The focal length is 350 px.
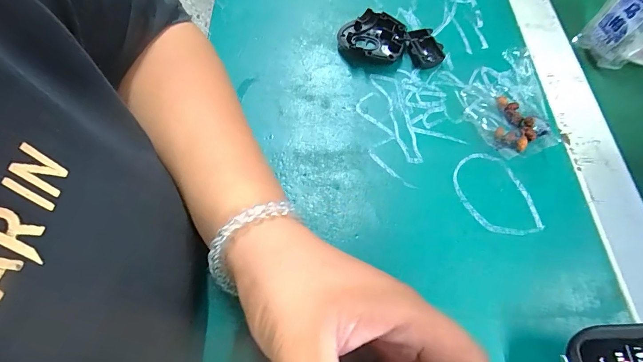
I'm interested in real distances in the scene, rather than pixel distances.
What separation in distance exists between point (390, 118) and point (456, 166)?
6.5 cm

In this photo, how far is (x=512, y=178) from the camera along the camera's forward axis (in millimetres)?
261

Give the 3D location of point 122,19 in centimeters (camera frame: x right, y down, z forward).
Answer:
(-12.3, -9.9, 21.5)

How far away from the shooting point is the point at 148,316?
0.169m

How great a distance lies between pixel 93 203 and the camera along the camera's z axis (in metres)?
0.149

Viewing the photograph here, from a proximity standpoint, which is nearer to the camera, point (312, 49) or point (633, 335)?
point (633, 335)

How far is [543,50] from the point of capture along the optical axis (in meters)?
0.323

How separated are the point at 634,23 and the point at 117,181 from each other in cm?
39.8

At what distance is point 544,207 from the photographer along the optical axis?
252mm

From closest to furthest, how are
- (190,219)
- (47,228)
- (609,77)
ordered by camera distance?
1. (47,228)
2. (190,219)
3. (609,77)

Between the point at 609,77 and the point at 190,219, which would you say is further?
the point at 609,77

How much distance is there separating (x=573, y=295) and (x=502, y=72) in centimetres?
19.0

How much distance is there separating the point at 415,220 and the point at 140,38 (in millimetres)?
224

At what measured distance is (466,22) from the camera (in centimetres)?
34.1

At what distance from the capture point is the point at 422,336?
0.471 feet

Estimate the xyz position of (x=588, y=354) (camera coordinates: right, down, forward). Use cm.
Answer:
(14.0, 9.1, 18.3)

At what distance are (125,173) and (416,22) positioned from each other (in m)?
0.295

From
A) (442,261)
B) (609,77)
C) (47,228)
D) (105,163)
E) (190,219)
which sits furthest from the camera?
(609,77)

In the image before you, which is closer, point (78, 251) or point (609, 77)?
point (78, 251)

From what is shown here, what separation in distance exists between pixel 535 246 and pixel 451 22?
0.223 m

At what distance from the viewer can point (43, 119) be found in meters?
0.139

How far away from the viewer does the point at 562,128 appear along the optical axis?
28.3 centimetres

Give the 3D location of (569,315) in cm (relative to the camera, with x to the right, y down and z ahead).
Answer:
(15.6, 8.5, 22.0)
